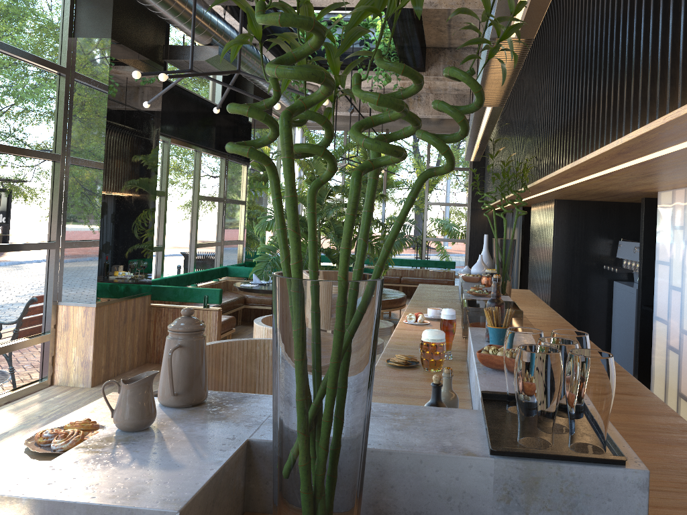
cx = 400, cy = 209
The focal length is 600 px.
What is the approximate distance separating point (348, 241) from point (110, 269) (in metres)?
5.52

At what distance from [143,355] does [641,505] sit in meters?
6.30

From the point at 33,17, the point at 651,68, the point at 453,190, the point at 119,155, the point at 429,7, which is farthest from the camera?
the point at 453,190

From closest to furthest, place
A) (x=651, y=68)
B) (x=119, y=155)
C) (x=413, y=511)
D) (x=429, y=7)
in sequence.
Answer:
(x=413, y=511) → (x=651, y=68) → (x=119, y=155) → (x=429, y=7)

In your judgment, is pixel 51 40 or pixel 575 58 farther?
pixel 51 40

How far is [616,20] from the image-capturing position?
8.79 feet

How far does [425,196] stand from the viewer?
13571mm

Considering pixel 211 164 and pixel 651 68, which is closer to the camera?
pixel 651 68

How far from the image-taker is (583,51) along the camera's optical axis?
133 inches

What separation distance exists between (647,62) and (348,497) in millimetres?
1931

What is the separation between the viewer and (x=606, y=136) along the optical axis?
277 cm

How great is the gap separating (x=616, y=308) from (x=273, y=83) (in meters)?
6.31

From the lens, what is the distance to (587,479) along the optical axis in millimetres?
1194

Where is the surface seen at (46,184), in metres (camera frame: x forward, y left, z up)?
(5.45, 3.24, 0.23)

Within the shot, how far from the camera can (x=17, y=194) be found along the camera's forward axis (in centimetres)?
509

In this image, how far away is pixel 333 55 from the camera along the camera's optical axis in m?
1.22

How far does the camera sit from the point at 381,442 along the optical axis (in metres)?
1.27

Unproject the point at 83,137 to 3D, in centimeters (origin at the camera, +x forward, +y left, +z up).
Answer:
(560, 298, 68)

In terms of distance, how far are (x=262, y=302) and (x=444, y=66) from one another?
180 inches

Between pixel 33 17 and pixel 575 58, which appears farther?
pixel 33 17

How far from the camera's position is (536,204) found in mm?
8590

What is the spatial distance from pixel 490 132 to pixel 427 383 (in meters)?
2.18

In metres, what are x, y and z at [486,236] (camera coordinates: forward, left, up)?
(5.22, -0.75, -0.23)
